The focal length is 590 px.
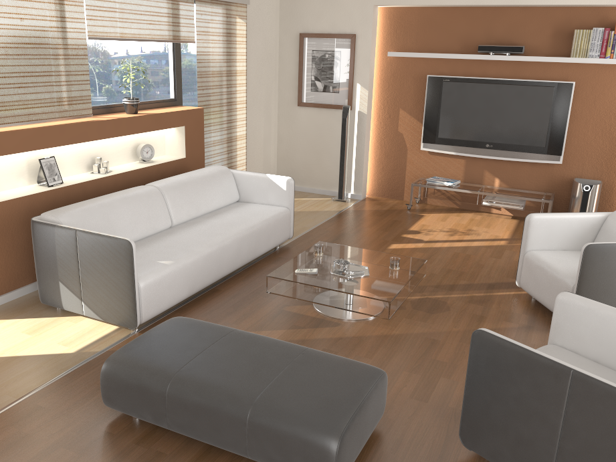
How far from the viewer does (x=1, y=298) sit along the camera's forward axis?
420 centimetres

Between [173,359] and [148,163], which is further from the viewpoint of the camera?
[148,163]

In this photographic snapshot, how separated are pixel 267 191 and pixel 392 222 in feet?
5.37

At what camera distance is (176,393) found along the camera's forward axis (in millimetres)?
2704

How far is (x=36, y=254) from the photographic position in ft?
13.2

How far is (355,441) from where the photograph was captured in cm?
257

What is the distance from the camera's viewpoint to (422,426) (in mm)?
3009

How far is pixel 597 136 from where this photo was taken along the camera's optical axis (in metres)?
6.46

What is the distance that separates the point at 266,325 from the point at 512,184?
414 centimetres

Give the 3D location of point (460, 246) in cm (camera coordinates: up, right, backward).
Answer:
(-15, 150, -585)

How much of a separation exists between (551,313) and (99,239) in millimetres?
3227

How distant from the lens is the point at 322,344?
3.80 meters

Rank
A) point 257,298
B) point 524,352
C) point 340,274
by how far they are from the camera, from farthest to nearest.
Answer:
point 257,298 > point 340,274 > point 524,352

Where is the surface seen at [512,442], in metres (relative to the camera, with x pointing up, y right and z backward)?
(-0.92, 0.88, -2.56)

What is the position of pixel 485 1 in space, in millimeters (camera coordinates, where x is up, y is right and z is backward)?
(2444, 1888, -6364)

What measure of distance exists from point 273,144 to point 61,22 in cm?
364

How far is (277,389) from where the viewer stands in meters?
2.66

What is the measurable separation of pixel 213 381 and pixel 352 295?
1629mm

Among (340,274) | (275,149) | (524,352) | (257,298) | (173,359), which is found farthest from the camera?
(275,149)

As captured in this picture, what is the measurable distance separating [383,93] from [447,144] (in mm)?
1020

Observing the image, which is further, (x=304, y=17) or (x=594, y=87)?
(x=304, y=17)

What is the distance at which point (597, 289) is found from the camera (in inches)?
156

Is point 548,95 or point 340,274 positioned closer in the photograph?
point 340,274
